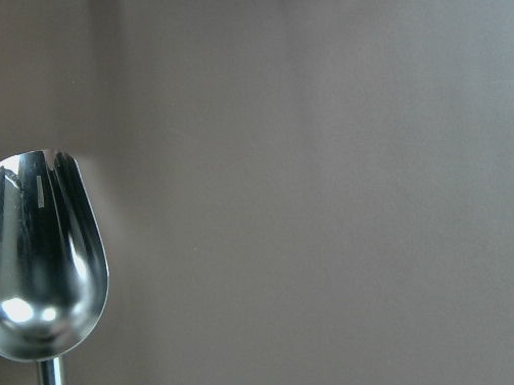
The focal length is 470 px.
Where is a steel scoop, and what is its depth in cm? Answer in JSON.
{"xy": [38, 258], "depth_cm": 33.9}
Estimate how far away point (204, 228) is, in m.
0.365
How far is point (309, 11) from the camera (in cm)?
37.3
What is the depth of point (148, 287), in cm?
36.3
